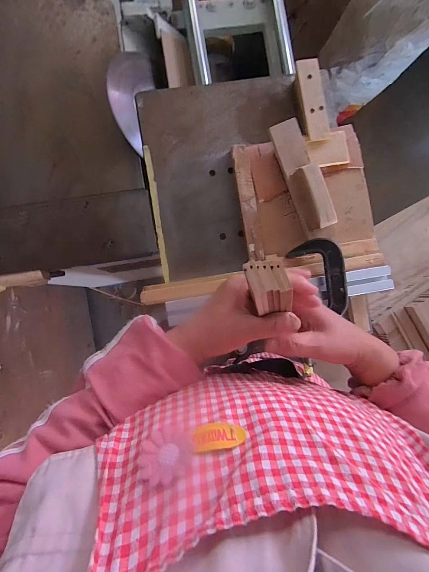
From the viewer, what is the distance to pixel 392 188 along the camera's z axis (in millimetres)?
1366

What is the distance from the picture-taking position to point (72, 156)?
480 mm

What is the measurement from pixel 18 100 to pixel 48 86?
5.6cm

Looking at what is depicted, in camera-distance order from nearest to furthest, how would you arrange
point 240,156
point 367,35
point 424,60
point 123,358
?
point 123,358
point 240,156
point 367,35
point 424,60

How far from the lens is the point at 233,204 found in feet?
1.62

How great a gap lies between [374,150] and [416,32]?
591 millimetres

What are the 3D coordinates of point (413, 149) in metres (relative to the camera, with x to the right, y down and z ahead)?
(0.927, -0.638, 1.284)

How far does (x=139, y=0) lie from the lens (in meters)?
0.52

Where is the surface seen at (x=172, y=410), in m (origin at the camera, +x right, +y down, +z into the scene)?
(-0.035, 0.103, 0.228)

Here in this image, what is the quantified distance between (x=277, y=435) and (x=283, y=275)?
4.50 inches

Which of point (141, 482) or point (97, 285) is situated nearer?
point (141, 482)

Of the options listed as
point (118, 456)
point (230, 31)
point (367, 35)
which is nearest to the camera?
point (118, 456)

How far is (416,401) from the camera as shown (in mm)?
271

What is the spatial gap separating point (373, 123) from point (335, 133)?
45.21 inches

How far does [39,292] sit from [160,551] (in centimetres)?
85.5

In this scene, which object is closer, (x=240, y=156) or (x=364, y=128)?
(x=240, y=156)

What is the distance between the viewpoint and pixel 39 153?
0.48 m

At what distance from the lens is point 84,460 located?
0.20 meters

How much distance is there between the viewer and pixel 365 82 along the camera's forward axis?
1.05 m

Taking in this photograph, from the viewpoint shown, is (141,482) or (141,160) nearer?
(141,482)

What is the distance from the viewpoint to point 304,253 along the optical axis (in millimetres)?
455

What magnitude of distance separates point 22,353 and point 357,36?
1.42 m

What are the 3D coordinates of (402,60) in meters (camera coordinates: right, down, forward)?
(0.626, -0.753, 0.918)
